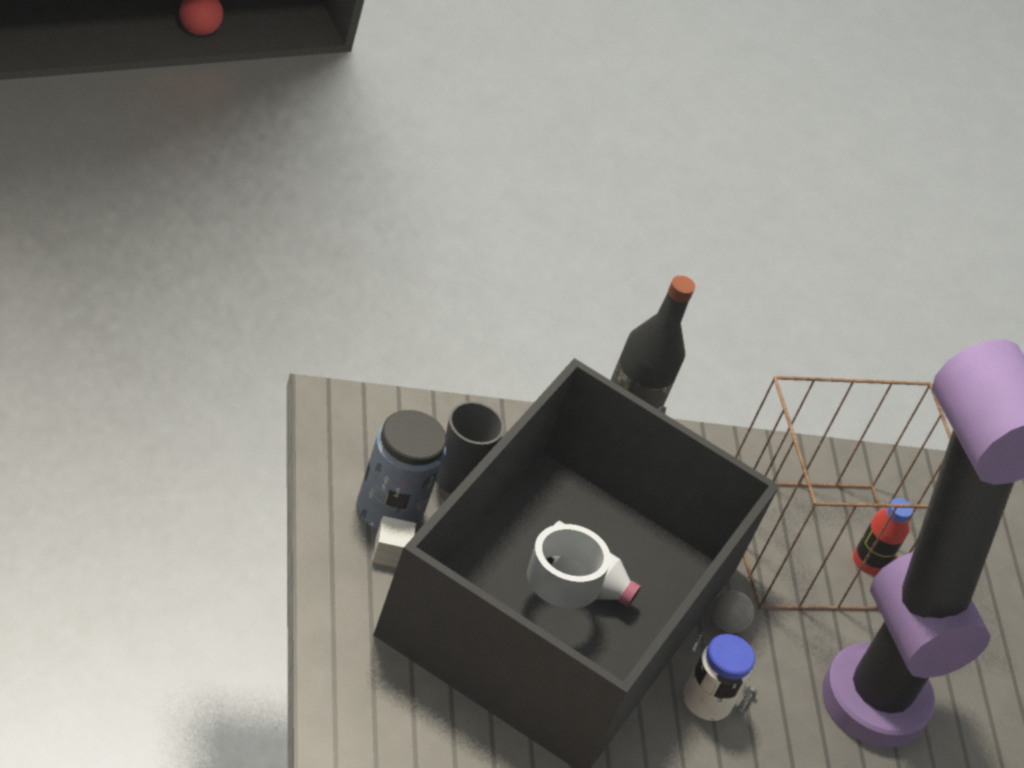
Input: Give me the depth of the block seen at x=392, y=540. [metres] Tell me briefly.
Output: The block seen at x=392, y=540 lies at roughly 2.82 m from the camera.
Input: Estimate the camera's range to the bottle seen at x=886, y=540. [metres] Tell me briefly.
Output: The distance between the lens and the bottle seen at x=886, y=540 is 2.98 m.
Input: what depth is the cup seen at x=468, y=441 at
[metres] Tell me briefly.
Output: Relative to the camera, the cup seen at x=468, y=441 sits at a depth of 2.86 m.
